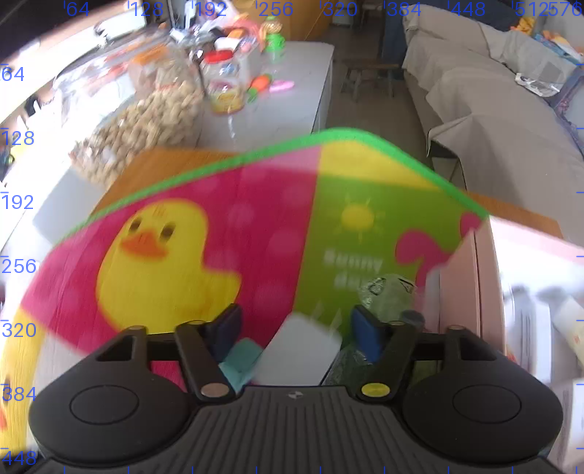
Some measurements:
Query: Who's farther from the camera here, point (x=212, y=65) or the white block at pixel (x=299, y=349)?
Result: Point (x=212, y=65).
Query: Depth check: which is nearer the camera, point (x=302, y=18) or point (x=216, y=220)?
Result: Point (x=216, y=220).
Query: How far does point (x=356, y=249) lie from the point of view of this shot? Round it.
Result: About 19 centimeters.
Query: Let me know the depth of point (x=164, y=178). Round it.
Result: About 26 centimeters.
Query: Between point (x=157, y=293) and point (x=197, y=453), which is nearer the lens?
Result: Point (x=197, y=453).
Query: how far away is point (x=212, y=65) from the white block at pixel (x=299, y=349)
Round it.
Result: About 58 centimeters.
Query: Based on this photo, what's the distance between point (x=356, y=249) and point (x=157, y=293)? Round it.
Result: About 15 centimeters.
